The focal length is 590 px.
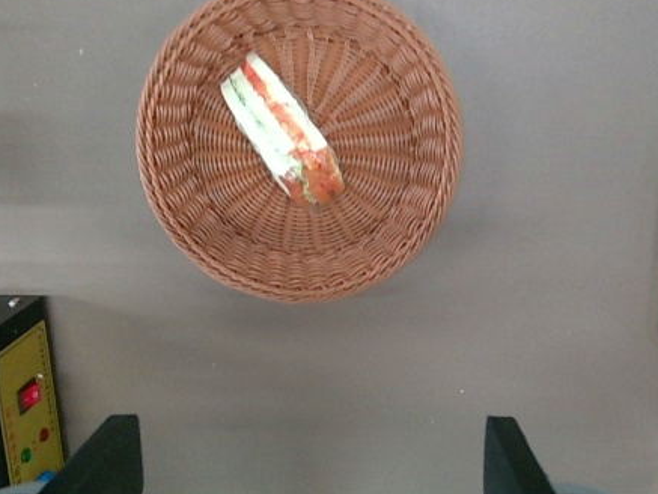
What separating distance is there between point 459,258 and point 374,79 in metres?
0.203

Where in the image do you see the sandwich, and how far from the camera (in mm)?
[280,128], 473 mm

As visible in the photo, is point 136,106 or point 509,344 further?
point 509,344

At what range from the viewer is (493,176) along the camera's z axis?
0.583 metres

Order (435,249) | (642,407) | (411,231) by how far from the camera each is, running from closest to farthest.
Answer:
1. (411,231)
2. (435,249)
3. (642,407)

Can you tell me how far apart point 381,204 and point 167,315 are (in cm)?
25.8

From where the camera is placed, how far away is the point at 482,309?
620mm

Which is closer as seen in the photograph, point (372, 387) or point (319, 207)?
point (319, 207)

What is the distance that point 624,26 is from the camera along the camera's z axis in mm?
541

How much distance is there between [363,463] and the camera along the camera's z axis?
0.672m

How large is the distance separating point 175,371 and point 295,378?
132 millimetres

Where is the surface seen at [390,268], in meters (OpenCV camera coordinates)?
(0.059, 0.021, 0.551)

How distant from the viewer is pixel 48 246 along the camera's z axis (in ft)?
2.027

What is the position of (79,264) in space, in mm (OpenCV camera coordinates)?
(-259, 18, 621)

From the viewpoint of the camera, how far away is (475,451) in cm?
66.4

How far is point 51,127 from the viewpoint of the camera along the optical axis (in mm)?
586

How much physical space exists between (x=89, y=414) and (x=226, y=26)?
44.6 centimetres

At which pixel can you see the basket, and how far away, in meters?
(199, 231), 0.565 meters

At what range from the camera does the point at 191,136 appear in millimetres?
569
